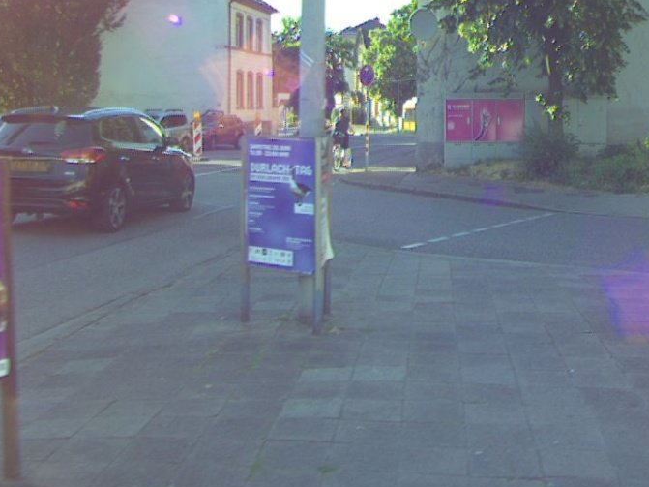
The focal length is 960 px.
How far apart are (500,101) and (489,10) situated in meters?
3.41

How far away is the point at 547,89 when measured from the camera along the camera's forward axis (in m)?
23.2

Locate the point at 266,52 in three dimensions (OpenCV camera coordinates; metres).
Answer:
(-3.58, -11.22, 58.26)

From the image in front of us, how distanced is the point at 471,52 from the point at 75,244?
595 inches

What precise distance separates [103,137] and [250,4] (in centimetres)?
4327

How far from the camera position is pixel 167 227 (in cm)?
1312

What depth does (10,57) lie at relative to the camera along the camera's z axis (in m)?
43.6

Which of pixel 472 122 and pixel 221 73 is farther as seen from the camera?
pixel 221 73

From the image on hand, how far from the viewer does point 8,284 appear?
28.5 feet

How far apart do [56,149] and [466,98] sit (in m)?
13.7

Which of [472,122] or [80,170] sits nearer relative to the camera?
[80,170]

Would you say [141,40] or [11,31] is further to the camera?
[141,40]

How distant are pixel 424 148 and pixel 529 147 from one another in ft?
16.2

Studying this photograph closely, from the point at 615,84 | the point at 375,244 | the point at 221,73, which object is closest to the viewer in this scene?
the point at 375,244

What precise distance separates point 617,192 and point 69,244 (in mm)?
10199

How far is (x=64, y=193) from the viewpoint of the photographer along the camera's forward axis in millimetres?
11976

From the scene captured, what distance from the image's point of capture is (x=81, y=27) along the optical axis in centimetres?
4477

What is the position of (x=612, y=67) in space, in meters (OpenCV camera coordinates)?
(6.23, -3.64, 20.27)

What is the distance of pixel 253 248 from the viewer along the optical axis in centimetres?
675

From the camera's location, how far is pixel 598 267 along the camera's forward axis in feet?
29.7

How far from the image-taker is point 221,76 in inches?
1997

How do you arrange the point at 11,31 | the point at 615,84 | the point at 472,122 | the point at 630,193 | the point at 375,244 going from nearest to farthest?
1. the point at 375,244
2. the point at 630,193
3. the point at 615,84
4. the point at 472,122
5. the point at 11,31

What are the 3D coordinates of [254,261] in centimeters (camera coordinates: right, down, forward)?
(-47, 11, 672)
